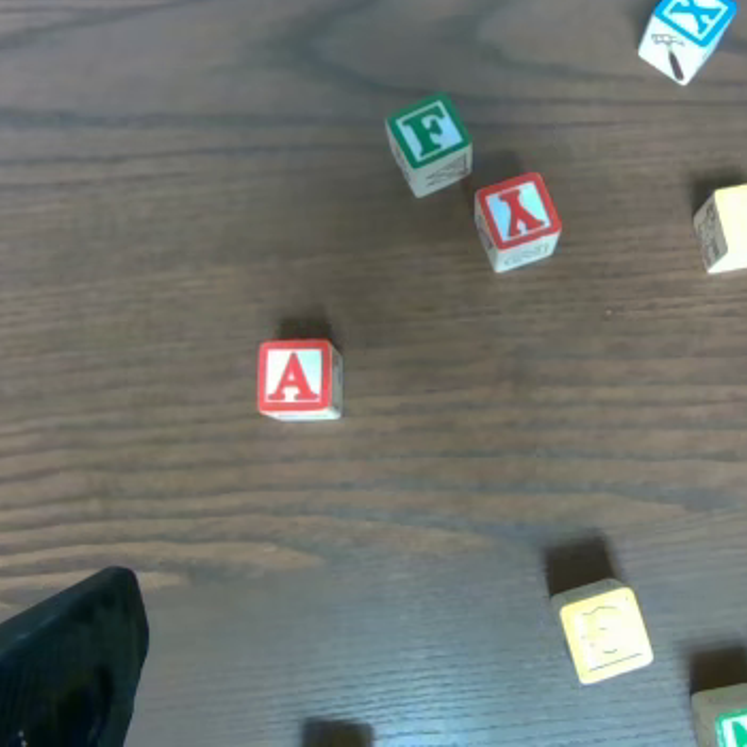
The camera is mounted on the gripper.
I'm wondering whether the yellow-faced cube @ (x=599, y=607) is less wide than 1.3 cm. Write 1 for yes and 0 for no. 0
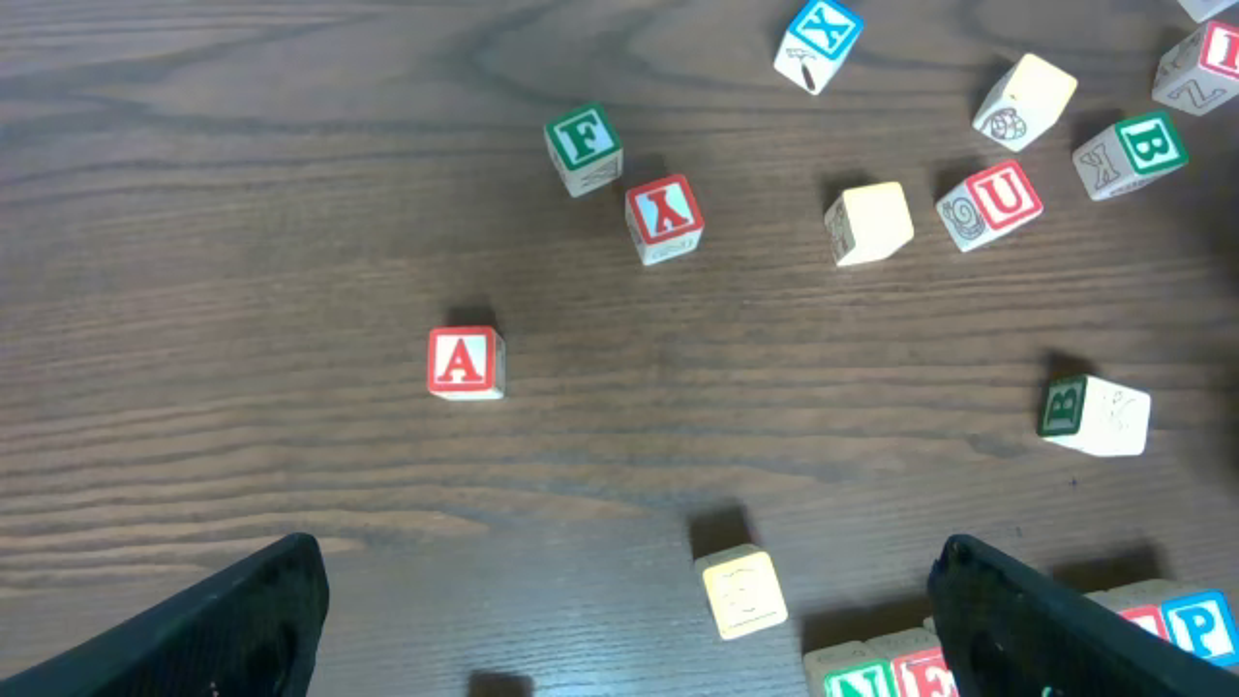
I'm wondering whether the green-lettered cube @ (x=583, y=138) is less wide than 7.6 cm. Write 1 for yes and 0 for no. 1
